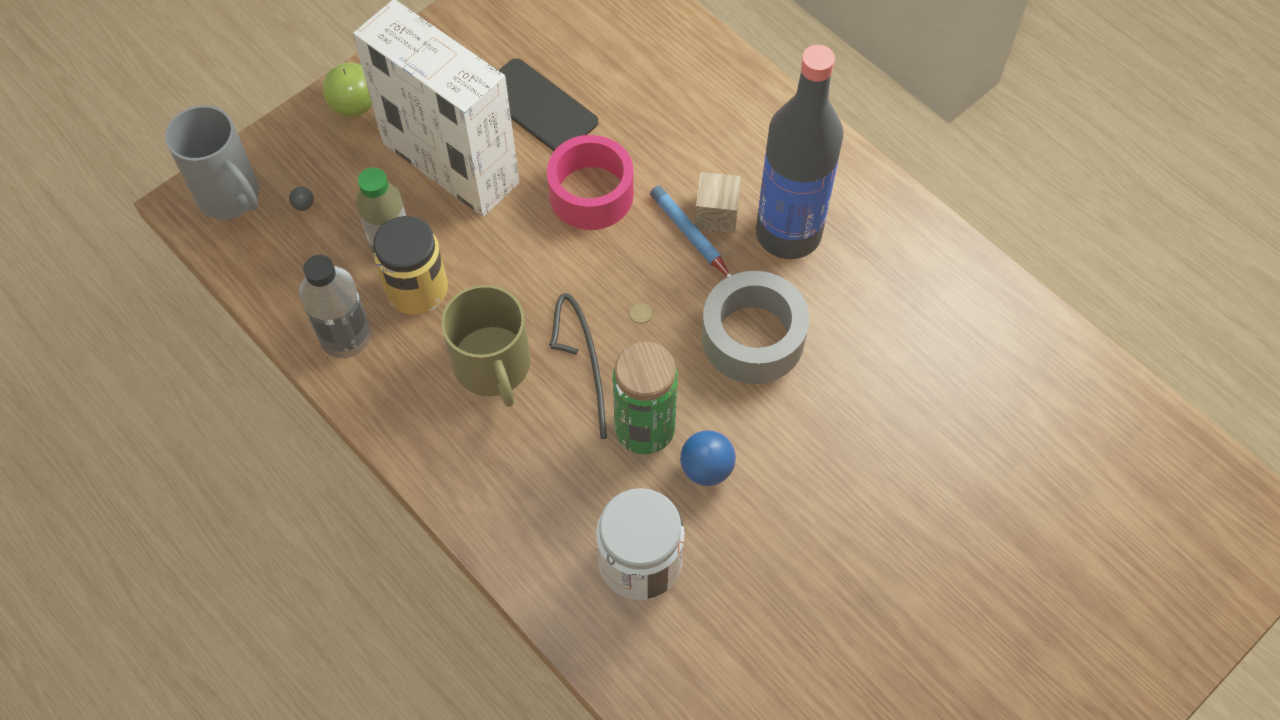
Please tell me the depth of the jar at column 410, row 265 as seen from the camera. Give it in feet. 4.8
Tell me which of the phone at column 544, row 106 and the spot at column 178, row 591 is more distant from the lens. spot at column 178, row 591
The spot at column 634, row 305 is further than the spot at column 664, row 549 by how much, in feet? 0.8
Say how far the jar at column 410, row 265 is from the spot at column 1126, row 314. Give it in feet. 4.9
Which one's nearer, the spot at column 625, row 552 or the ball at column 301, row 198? spot at column 625, row 552
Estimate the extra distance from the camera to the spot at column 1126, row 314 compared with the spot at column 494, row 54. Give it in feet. 2.5
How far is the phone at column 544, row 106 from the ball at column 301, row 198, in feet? 1.0
